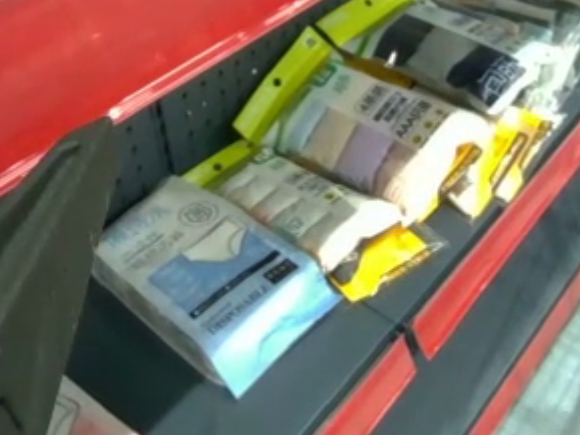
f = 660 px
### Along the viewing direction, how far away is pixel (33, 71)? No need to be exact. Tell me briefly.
Somewhere near 6 inches.

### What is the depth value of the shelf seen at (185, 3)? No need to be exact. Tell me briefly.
It's about 7 inches away.

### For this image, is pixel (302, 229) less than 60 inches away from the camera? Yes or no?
yes

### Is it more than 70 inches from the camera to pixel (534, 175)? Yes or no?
no

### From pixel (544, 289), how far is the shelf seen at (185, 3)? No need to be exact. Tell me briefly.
39 inches or so.

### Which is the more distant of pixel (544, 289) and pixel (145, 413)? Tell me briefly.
Pixel (544, 289), by depth.

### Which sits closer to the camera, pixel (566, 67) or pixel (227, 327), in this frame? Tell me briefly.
Pixel (227, 327) is closer.

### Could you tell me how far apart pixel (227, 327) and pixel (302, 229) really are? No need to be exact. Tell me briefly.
approx 5 inches

